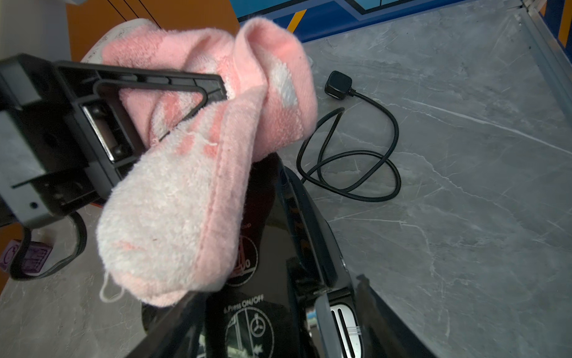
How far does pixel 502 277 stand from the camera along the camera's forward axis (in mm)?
259

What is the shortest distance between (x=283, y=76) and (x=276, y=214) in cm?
6.9

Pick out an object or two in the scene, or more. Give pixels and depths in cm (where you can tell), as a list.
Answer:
- pink cloth (183, 204): 8.3 cm
- coffee machine (274, 216): 10.9 cm
- chrome lever (324, 327)

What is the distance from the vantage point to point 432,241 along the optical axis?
291mm

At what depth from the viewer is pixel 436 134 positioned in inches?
13.58

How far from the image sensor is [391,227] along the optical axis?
1.021 ft

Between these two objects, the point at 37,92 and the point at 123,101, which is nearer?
the point at 37,92

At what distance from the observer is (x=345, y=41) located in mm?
483

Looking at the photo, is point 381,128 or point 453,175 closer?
point 453,175

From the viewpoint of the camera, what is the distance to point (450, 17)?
42.9 centimetres

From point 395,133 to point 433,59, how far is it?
17.8 cm

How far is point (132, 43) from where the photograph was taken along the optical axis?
0.384 feet

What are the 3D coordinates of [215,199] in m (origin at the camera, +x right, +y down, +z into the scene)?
(-0.028, 0.008, 0.083)

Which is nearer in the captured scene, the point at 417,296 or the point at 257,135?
the point at 257,135

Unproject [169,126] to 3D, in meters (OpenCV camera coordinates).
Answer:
(-0.072, -0.031, 0.127)

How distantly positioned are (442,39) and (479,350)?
1.561ft

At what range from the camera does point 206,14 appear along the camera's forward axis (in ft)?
1.63

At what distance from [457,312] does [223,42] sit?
0.36 metres
